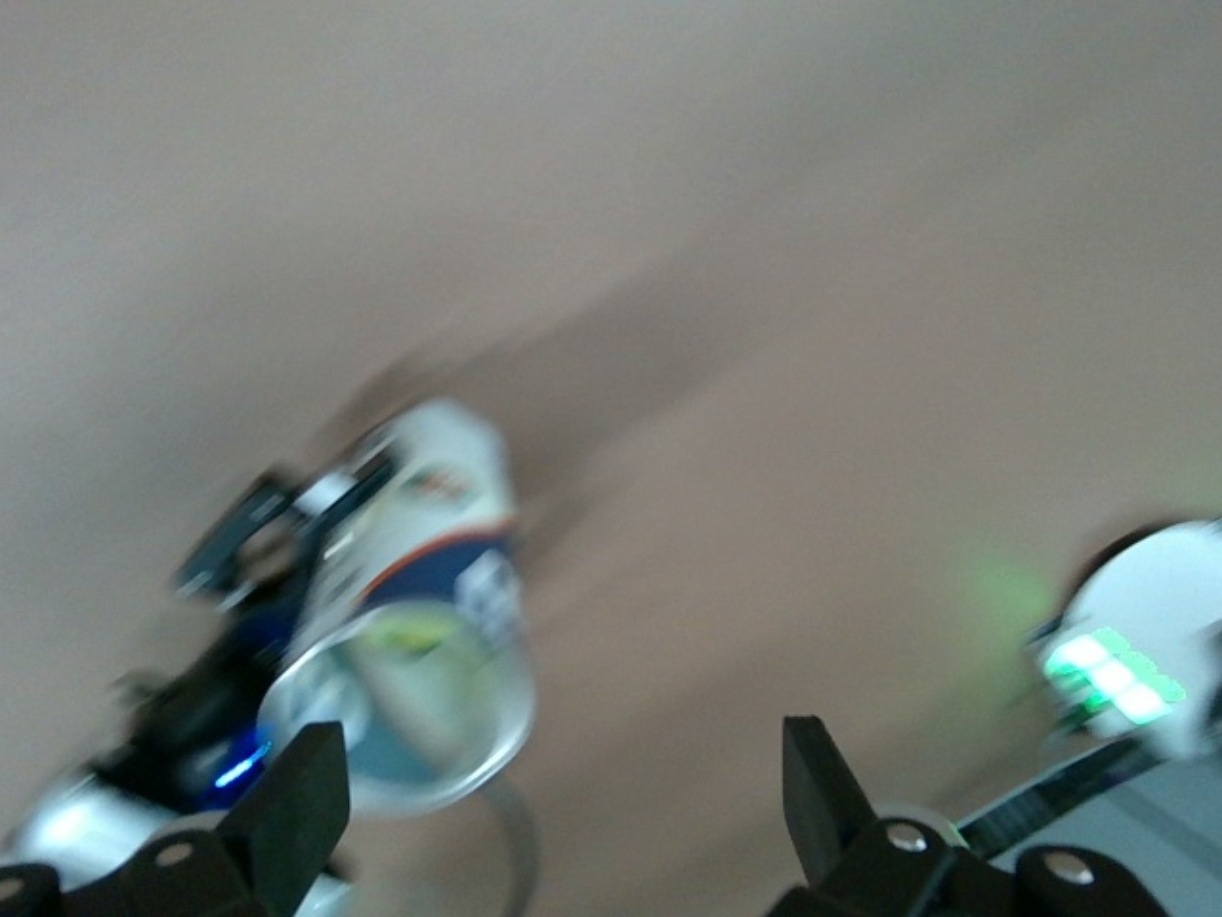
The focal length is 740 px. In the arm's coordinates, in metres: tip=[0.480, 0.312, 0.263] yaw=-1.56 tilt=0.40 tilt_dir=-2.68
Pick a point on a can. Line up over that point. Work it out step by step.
Can: at (417, 574)
Going straight down, the gripper lands at: (497, 349)
Gap right in the picture ≈ -0.041 m
Gap up in the picture ≈ -0.039 m
Picture right, in the arm's axes = (cos(yaw), sin(yaw)) = (cos(-1.56), sin(-1.56)) = (0.011, -1.000)
Picture up, in the arm's axes = (-sin(yaw), cos(yaw)) = (1.000, 0.011)
Move = gap right × picture right + gap up × picture up = -0.041 × (0.011, -1.000) + (-0.039) × (1.000, 0.011) = (-0.039, 0.041) m
Goal = tip + move = (0.480, 0.312) + (-0.039, 0.041) = (0.441, 0.353) m
Length of the move = √((-0.039)² + 0.041²) = 0.057 m
Lined up before the move (within 0.02 m)? 0.057 ≥ 0.02, so no
